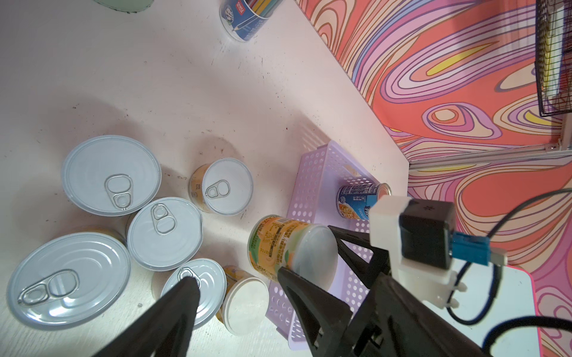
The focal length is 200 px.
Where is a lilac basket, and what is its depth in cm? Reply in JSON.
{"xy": [312, 200], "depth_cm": 37.2}
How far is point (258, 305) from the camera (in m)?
0.273
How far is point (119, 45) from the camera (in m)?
0.253
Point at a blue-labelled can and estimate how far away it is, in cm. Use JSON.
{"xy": [358, 197], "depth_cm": 48.0}
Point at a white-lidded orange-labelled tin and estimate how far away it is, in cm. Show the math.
Position in the image: (221, 184)
Endpoints: (221, 159), (221, 214)
Size in pixels = 214 - 159 = 55 px
Physical size ≈ 6.9 cm
Distance = focal length * physical size / size in pixels = 200 * 6.9 / 55 = 25.1 cm
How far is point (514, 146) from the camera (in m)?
0.716
